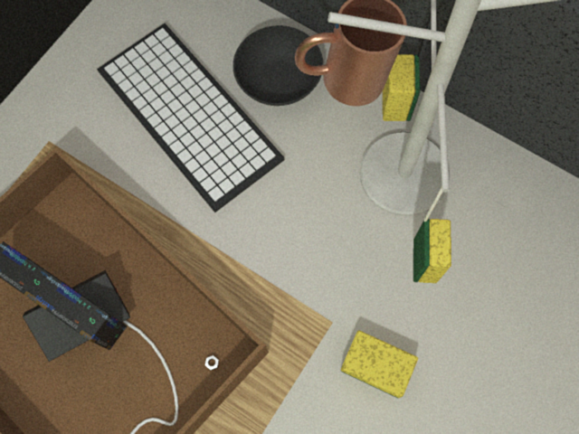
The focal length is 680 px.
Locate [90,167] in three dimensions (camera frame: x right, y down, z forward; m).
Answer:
(-0.295, -0.073, 1.008)

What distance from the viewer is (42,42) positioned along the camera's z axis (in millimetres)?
1286

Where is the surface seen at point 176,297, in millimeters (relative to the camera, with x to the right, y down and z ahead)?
(-156, 112, 940)

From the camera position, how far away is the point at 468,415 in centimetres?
88.7

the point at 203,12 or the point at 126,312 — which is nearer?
the point at 126,312

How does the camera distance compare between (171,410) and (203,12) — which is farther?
(203,12)

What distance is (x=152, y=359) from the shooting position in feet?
3.00

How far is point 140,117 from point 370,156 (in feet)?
1.14

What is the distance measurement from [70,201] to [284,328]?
36.4 centimetres

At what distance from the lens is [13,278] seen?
0.86 metres

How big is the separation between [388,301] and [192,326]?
27.2 cm

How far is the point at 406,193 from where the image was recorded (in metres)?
0.97

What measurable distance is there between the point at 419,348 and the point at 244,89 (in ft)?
1.48

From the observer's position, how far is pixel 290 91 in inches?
40.86

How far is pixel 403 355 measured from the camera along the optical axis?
88.0 centimetres

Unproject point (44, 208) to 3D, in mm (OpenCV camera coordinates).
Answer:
(-356, -13, 986)

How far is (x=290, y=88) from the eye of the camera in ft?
3.41

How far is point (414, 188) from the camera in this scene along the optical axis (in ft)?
3.19

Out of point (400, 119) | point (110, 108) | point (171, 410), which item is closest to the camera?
point (171, 410)

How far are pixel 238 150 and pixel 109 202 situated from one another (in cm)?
20.3

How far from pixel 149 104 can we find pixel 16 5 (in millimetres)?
358

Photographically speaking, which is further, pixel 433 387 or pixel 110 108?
pixel 110 108

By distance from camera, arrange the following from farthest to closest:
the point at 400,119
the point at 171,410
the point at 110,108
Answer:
the point at 110,108 → the point at 400,119 → the point at 171,410
